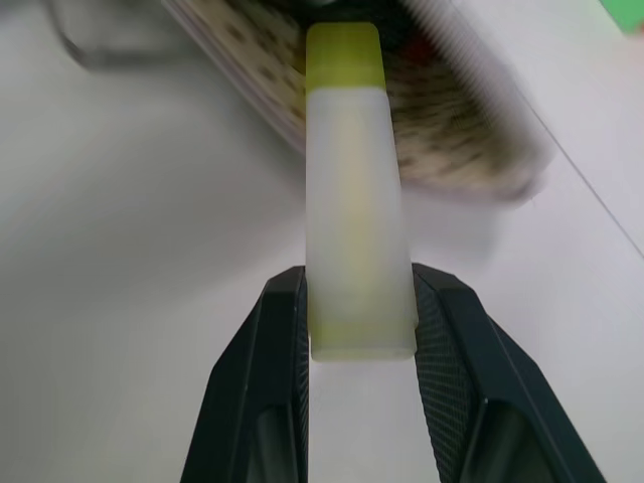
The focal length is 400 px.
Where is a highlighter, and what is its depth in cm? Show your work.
Pixel: (353, 201)
Edge pixels: (306, 192), (400, 190)
Size in the image = √((400 − 306)² + (192 − 190)²) = 94 px
Actual size ≈ 2.3 cm
Depth = focal length × actual size / size in the image = 400 × 2.3 / 94 = 9.8 cm
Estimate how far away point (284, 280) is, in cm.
8.2
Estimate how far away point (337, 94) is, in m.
0.108
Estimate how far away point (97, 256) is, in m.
0.142
